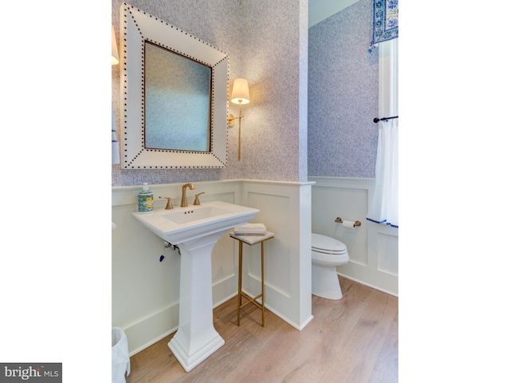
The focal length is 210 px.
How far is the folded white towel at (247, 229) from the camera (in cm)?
144.9
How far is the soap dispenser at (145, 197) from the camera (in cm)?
116.8
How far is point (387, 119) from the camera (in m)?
1.75
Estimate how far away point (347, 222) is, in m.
2.07
